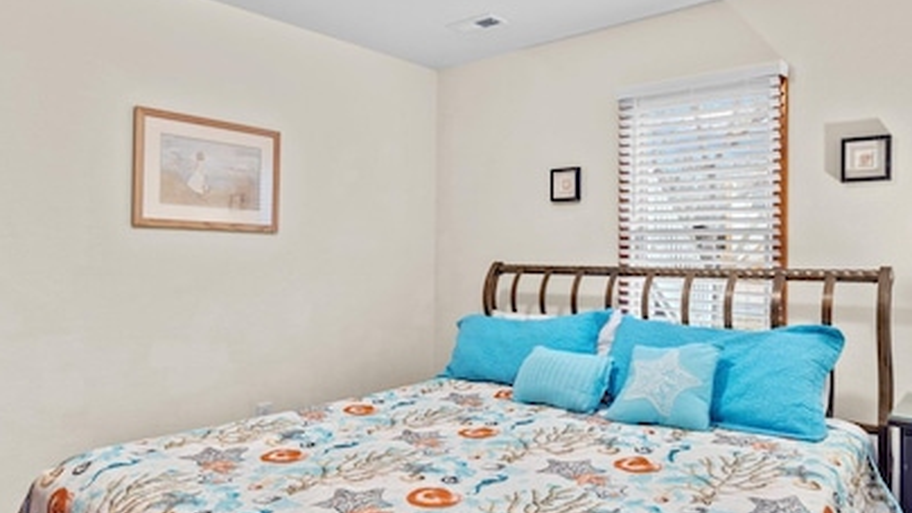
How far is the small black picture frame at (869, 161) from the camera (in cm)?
279.5
